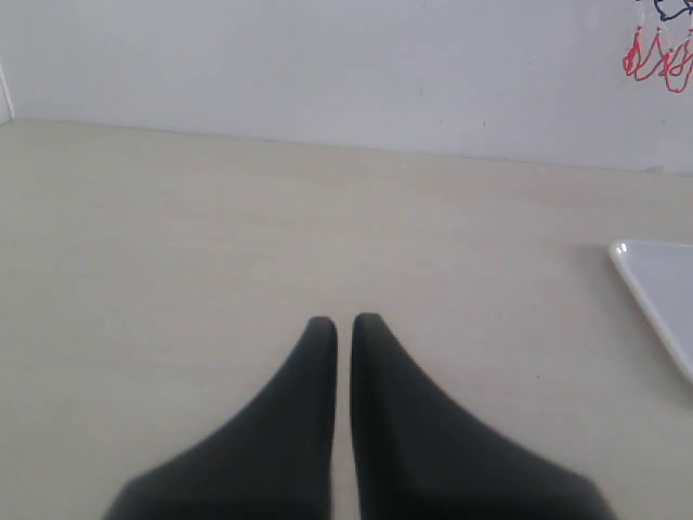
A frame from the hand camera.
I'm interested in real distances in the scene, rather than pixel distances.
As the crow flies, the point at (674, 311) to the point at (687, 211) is 207 millimeters.
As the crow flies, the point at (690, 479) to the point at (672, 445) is 22 millimeters.
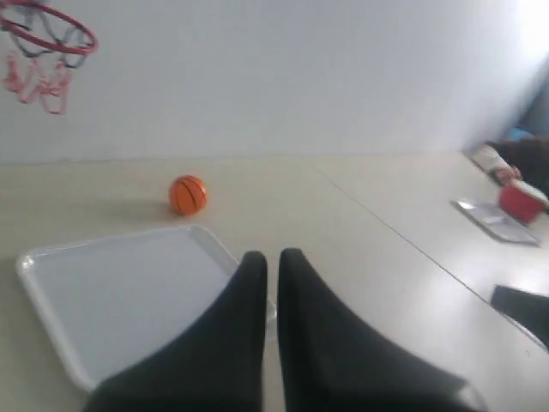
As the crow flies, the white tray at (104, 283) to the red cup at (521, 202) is 1314 millimeters.
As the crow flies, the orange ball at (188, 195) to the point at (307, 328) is 580 millimeters.
